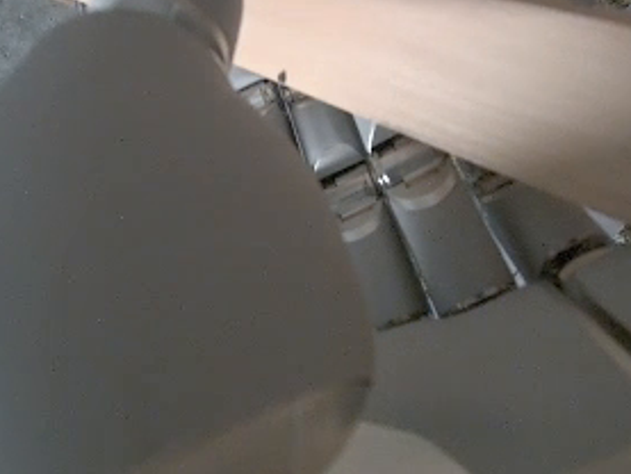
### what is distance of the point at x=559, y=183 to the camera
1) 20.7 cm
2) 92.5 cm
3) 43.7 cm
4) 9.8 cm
4) 9.8 cm

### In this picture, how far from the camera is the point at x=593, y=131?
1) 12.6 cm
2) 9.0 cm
2) 9.0 cm

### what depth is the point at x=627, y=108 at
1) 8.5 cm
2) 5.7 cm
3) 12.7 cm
1) 8.5 cm

